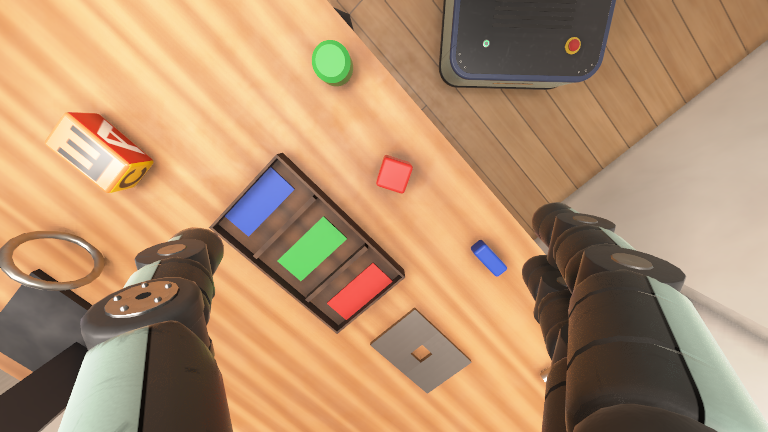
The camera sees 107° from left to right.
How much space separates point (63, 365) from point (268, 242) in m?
0.34

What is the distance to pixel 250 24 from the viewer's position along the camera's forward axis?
1.026 ft

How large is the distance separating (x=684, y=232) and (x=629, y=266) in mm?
1077

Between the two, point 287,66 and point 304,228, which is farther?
point 304,228

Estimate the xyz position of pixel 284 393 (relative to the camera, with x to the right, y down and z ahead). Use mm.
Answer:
(-161, 287, 467)

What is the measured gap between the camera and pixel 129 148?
0.34 meters

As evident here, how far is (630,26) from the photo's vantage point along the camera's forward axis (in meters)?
1.11

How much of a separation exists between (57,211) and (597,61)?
131.4 cm

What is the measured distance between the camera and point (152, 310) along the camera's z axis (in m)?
0.08

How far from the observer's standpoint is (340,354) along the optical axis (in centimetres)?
44.4

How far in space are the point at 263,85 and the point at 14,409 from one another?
0.48 meters

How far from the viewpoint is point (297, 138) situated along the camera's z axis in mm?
348

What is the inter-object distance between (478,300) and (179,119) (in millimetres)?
452

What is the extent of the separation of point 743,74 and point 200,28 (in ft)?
5.77

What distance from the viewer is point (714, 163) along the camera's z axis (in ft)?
2.97

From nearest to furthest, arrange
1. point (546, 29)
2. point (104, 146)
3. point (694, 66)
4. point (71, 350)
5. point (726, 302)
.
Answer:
point (104, 146), point (71, 350), point (726, 302), point (546, 29), point (694, 66)

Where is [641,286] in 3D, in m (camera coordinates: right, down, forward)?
(0.062, 0.017, 0.070)

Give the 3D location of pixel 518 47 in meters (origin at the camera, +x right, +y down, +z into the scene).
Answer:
(0.419, -0.525, 0.900)

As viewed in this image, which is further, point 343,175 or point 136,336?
point 343,175

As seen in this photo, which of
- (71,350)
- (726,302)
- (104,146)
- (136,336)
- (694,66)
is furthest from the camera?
(694,66)

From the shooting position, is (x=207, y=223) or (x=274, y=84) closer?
(x=274, y=84)

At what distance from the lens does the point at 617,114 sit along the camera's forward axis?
47.39 inches

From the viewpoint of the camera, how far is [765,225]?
0.69 meters
